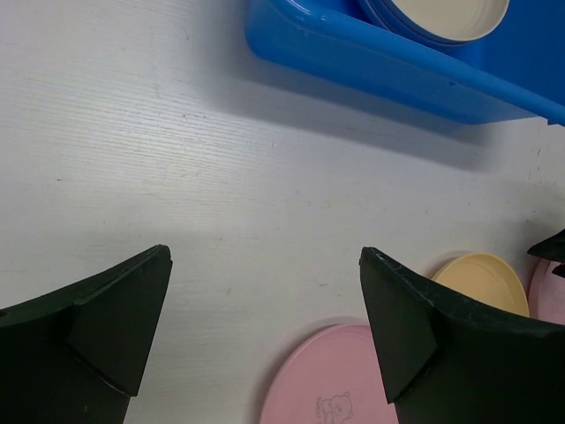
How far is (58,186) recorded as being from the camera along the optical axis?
0.275 metres

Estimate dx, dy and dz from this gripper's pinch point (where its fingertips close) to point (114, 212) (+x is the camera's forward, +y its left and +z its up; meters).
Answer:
(0.142, 0.131, 0.019)

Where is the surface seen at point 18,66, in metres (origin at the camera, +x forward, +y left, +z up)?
(0.267, 0.200, 0.116)

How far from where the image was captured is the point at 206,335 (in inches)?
12.54

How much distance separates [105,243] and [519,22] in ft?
1.778

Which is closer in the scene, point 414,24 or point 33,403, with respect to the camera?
point 33,403

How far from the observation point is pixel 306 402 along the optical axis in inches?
13.90

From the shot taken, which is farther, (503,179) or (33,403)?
(503,179)

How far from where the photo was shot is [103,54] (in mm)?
290

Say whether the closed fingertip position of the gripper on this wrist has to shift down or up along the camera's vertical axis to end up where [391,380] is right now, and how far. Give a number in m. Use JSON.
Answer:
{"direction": "down", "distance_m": 0.036}

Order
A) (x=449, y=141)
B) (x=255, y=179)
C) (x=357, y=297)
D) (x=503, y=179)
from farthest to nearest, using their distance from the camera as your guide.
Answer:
(x=503, y=179) > (x=449, y=141) > (x=357, y=297) > (x=255, y=179)

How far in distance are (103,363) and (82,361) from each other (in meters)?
0.011

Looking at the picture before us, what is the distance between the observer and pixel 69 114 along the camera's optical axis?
0.279 m

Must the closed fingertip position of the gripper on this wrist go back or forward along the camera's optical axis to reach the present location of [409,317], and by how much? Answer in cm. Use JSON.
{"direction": "back", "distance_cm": 5.6}

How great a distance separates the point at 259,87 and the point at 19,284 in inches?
10.59

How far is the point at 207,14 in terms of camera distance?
32.6 centimetres

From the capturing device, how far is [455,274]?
0.437 meters

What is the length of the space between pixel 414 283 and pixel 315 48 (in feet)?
0.807

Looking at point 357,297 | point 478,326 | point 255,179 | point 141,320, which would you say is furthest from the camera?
point 357,297

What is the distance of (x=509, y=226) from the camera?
1.620 feet

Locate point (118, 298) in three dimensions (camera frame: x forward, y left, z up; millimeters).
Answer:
(104, 48, -25)

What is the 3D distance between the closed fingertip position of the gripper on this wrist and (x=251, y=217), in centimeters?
19.1

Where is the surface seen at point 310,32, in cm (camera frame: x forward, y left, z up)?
(23.6, -2.4, 12.5)

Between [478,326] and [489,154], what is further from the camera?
[489,154]

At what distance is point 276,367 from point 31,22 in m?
0.369

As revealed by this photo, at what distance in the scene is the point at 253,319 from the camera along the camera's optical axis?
1.108 feet

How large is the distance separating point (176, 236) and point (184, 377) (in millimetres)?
127
